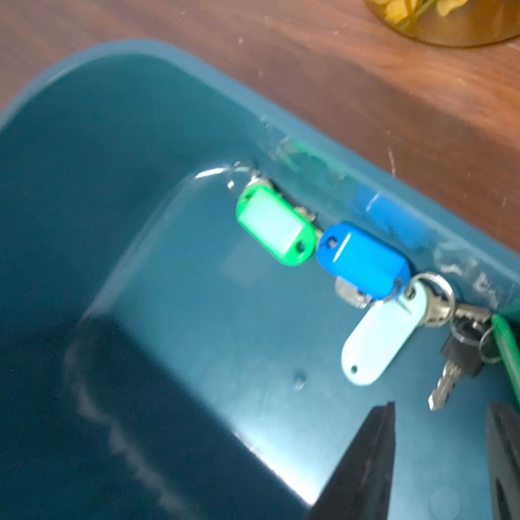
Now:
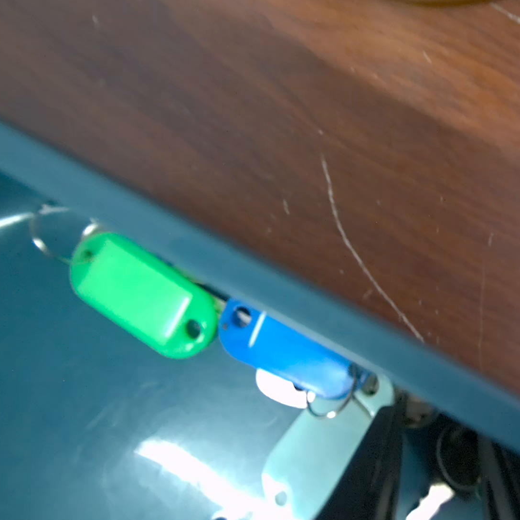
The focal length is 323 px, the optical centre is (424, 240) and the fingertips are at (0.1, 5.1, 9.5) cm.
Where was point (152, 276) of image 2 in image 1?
[281, 213]
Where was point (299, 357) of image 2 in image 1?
[363, 271]
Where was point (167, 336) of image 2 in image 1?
[285, 251]
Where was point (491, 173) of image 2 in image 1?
[505, 156]
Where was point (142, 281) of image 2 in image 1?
[275, 215]
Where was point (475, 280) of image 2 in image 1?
[492, 230]
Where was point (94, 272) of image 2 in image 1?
[249, 207]
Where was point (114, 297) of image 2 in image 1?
[258, 224]
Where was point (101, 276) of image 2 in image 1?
[253, 210]
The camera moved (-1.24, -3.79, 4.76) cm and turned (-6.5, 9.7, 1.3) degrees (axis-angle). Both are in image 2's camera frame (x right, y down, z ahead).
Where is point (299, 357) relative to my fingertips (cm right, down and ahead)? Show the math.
Match in image 1: (363, 271)
Lens distortion: small
With the camera's turn undone = (363, 271) rotated by (6.5, -9.7, -1.3) degrees = (305, 237)
Disparity in y = 237 - 357 = -120 px
Pixels from centre = 237 - 240 = -3 px
Depth = (focal length × move down - pixels from centre × move ahead) / disparity = (323 × (-3.79) - (-3) × 4.76) / (-120) = (-1224.17 - (-14.28)) / (-120) = -1209.89 / (-120) = 10.1 cm
Right of the camera ≈ -3.9 cm
Down from the camera ≈ 3.5 cm
Offset = (right, down, depth) - fingertips = (-3.9, 3.5, 10.1) - (0.1, 5.1, 9.5) = (-4.0, -1.6, 0.6) cm
Between the fingers? maybe
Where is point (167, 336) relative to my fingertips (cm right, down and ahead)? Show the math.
Match in image 1: (285, 251)
Lens distortion: small
With the camera's turn undone = (285, 251) rotated by (6.5, -9.7, -1.3) degrees = (214, 218)
Disparity in y = 218 - 336 = -118 px
Pixels from centre = 218 - 240 = -22 px
Depth = (focal length × move down - pixels from centre × move ahead) / disparity = (323 × (-3.79) - (-22) × 4.76) / (-118) = (-1224.17 - (-104.72)) / (-118) = -1119.45 / (-118) = 9.5 cm
Right of the camera = (x - centre x) × depth / focal length = (167 - 424) × 9.5 / 323 = -7.6 cm
Down from the camera = (y - centre y) × depth / focal length = (336 - 240) × 9.5 / 323 = 2.8 cm
Offset = (right, down, depth) - fingertips = (-7.6, 2.8, 9.5) - (0.1, 5.1, 9.5) = (-7.7, -2.3, 0.0) cm
Between the fingers? no
